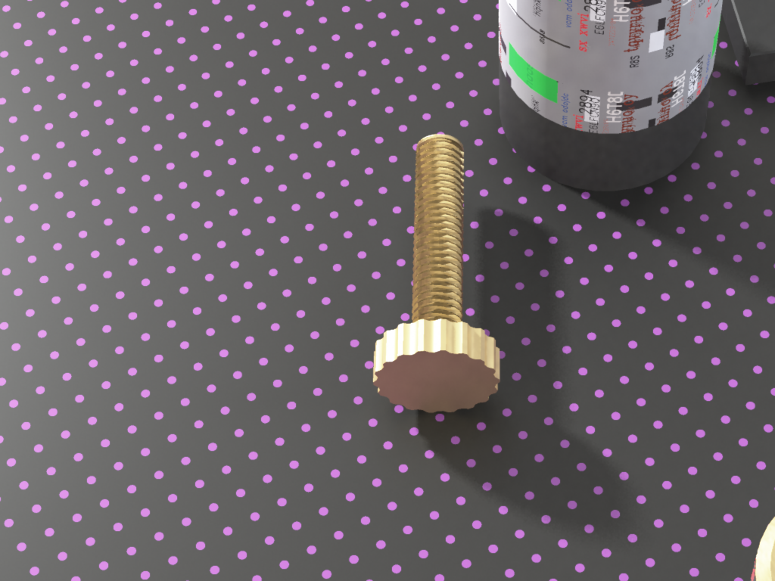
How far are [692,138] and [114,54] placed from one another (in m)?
0.254

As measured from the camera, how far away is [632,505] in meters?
0.785

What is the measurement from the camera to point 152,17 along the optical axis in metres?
0.924

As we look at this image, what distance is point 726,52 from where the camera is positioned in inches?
35.35

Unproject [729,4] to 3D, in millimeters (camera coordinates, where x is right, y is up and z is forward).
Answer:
(146, 122, 891)

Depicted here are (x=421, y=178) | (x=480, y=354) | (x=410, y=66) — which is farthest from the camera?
(x=410, y=66)

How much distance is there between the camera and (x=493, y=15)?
36.02 inches

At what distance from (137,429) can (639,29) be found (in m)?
0.246

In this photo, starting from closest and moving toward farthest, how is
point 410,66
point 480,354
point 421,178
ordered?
point 480,354 → point 421,178 → point 410,66

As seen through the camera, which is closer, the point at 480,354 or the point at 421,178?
the point at 480,354

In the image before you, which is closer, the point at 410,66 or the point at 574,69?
the point at 574,69

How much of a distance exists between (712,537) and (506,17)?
0.215 meters

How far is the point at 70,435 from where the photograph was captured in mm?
813

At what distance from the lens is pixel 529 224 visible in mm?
855

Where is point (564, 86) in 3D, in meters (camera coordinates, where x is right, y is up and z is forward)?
(0.069, 0.079, 0.810)

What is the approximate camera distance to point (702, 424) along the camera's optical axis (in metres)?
0.802

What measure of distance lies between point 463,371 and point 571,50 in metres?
0.129

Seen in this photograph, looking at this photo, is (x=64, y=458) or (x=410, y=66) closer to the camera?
(x=64, y=458)

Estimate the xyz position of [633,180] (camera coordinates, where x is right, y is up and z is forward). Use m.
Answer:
(0.101, 0.045, 0.858)

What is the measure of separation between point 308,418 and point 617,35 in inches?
7.45

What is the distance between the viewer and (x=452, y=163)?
83.5 cm

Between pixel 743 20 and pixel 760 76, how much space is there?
0.081 feet

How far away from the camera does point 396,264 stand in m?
0.848
